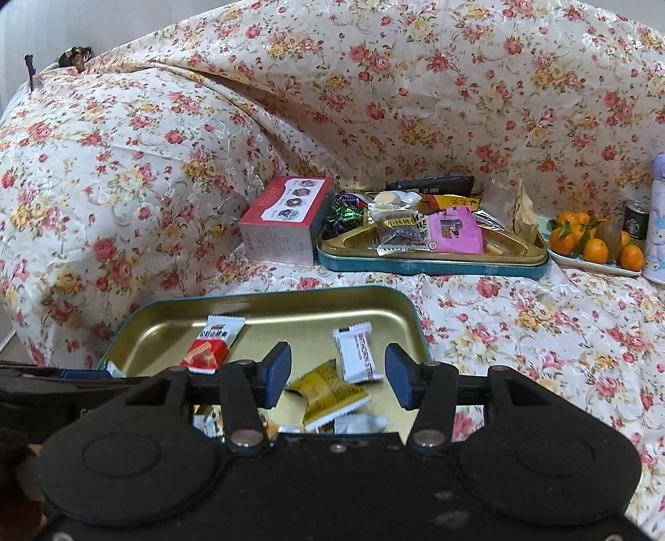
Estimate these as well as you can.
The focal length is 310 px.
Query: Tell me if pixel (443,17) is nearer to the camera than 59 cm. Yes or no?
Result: yes
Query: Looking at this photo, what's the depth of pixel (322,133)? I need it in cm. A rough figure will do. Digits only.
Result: 48
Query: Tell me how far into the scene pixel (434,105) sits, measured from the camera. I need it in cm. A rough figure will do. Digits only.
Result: 38
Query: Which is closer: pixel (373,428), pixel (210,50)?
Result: pixel (373,428)
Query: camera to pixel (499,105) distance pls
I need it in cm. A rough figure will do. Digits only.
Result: 35
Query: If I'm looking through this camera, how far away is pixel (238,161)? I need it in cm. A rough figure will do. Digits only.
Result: 42
